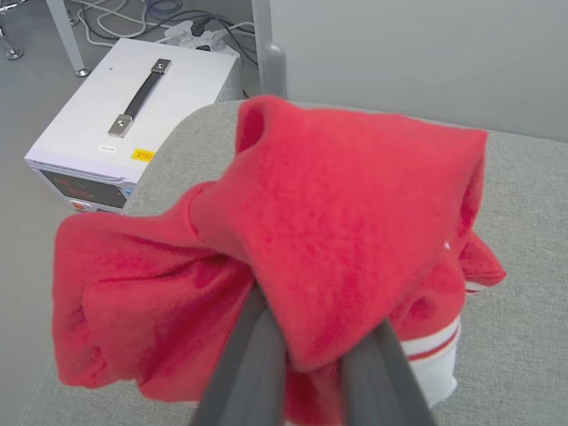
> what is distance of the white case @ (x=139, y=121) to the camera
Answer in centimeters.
63.0
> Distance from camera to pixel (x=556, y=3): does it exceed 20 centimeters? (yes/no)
yes
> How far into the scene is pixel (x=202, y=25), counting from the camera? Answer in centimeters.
95.1
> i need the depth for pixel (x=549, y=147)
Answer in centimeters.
33.4
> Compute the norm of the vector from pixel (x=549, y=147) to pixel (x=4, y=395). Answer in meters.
0.854
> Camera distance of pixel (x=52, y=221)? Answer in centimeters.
74.9
